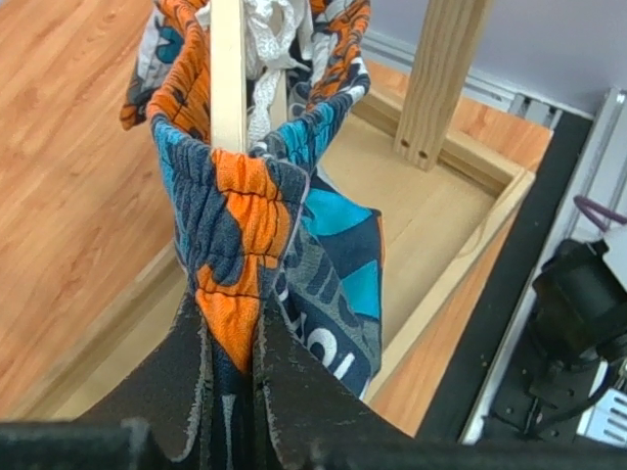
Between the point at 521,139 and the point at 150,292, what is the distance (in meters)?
0.431

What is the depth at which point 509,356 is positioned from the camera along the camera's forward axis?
2.083ft

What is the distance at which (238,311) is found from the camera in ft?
0.388

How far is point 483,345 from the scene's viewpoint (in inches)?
25.63

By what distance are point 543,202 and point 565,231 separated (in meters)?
0.041

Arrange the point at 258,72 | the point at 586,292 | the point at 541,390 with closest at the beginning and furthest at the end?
the point at 258,72 → the point at 586,292 → the point at 541,390

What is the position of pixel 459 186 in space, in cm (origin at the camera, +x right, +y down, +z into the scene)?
(15.1, -5.2, 71.8)

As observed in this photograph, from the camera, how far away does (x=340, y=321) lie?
16.4 centimetres

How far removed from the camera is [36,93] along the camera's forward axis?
0.769 m

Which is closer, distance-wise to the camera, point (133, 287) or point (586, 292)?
point (586, 292)

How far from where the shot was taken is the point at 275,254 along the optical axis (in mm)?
127

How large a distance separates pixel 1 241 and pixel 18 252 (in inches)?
1.02

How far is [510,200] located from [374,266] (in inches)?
19.98

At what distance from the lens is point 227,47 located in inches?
5.30

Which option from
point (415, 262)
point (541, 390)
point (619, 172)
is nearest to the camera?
point (541, 390)

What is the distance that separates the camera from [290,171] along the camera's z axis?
0.424 feet

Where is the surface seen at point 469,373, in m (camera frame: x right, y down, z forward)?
(0.143, 0.128, 0.639)

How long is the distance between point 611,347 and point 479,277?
6.84 inches

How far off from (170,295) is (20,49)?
40.1cm

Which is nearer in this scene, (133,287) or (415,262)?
(133,287)

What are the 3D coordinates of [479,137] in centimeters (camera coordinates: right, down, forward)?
(18.0, -10.8, 75.2)

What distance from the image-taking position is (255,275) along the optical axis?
123mm

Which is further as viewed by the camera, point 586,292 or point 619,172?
point 619,172
